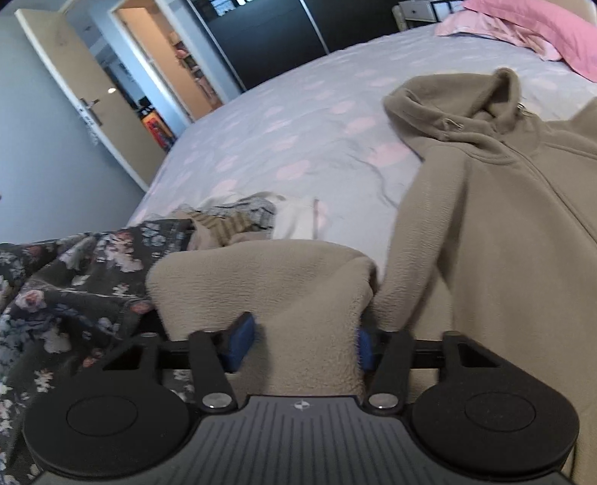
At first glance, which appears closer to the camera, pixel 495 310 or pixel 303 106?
pixel 495 310

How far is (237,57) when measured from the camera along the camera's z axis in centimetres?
186.6

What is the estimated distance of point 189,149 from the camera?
3.295 feet

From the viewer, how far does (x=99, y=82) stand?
4.905ft

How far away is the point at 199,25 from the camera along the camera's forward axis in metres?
1.594

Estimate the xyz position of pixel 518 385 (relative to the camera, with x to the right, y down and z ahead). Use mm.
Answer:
(59, 38, 50)

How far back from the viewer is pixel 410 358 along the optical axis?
75 mm

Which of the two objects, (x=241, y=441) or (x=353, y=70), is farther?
(x=353, y=70)

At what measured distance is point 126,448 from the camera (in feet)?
0.120

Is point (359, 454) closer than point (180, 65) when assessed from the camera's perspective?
Yes

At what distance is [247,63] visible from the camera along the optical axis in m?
1.913

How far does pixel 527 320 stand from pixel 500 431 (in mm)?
210

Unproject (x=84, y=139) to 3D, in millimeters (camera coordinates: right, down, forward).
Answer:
(-1394, -671, 1337)

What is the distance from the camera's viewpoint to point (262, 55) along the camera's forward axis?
1.877 meters

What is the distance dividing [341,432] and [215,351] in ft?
0.162

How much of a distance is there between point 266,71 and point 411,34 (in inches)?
52.65

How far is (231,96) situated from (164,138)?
1842 millimetres

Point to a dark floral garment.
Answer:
(60, 289)

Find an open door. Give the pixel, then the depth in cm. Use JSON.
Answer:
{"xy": [90, 107], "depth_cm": 132.3}
